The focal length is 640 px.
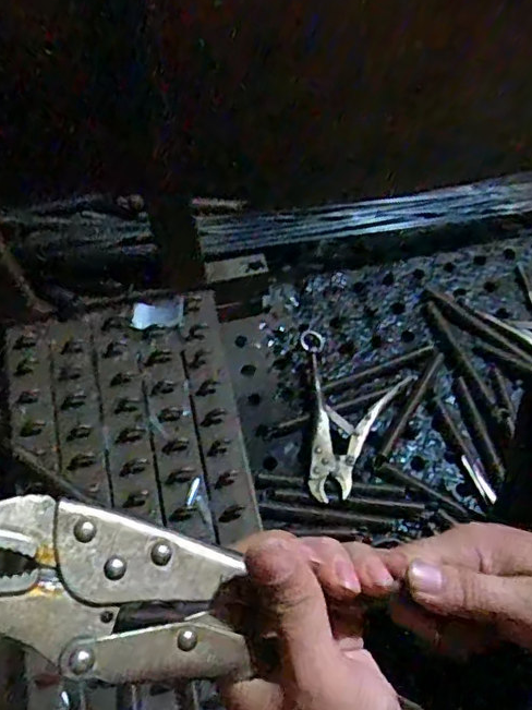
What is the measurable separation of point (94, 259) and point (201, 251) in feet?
0.496

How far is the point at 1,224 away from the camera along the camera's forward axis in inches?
33.89

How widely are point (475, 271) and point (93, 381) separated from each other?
1.976 feet

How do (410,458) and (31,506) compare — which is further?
(410,458)

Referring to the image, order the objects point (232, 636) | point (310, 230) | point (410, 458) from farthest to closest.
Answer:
point (310, 230) > point (410, 458) > point (232, 636)

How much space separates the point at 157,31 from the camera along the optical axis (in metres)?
0.819

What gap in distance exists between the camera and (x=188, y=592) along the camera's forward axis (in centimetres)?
24.0

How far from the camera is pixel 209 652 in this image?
236 millimetres

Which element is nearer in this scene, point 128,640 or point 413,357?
point 128,640

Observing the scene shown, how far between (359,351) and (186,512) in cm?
36.6

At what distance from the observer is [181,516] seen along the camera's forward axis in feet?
2.448

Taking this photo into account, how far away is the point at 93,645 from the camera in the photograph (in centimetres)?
22.1

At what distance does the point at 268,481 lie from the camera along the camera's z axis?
2.728ft

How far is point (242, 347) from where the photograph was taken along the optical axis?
94.0cm

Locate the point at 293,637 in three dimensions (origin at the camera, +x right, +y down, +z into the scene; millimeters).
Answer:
(10, 107, 229)

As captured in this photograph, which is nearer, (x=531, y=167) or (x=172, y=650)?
(x=172, y=650)

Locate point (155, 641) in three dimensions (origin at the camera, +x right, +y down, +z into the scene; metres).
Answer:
(-0.042, 0.107, 0.230)

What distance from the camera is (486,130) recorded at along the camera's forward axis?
1000 mm

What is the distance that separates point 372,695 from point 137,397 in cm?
65.5

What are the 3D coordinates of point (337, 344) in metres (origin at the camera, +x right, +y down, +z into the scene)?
(0.106, -0.015, 0.959)

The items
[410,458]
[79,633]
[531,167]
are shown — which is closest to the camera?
[79,633]

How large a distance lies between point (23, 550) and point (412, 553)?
0.179 metres

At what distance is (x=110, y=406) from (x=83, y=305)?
157mm
